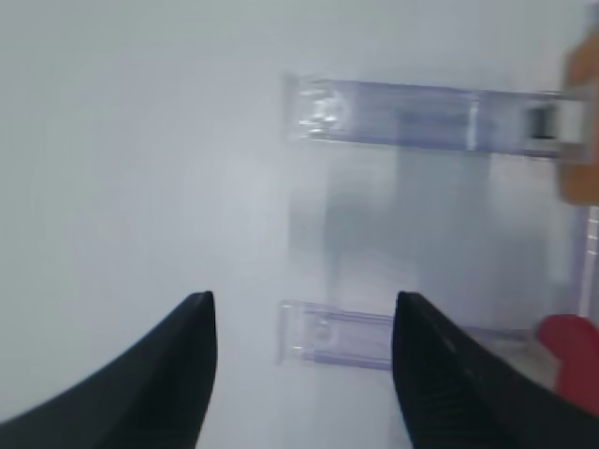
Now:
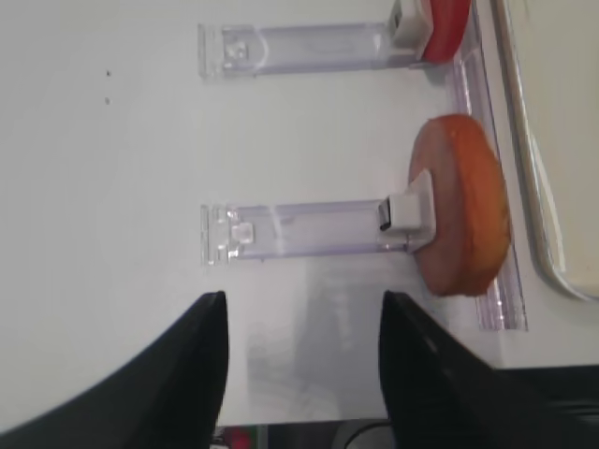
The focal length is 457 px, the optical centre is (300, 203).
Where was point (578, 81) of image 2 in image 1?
out of view
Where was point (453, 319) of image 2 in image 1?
out of view
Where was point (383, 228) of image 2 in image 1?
out of view
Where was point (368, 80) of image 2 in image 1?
hidden
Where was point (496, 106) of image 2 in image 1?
out of view
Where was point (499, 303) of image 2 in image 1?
out of view
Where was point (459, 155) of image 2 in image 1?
out of view
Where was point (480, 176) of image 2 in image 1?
out of view
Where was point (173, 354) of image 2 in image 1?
on the gripper
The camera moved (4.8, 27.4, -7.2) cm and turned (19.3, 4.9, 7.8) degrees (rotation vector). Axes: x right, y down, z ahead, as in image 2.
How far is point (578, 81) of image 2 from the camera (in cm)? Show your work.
Same point in image 1: out of view, so can't triangulate
Estimated depth ≈ 30.8 cm
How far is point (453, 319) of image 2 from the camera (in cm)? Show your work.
Same point in image 1: out of view, so can't triangulate
Estimated depth ≈ 27.7 cm
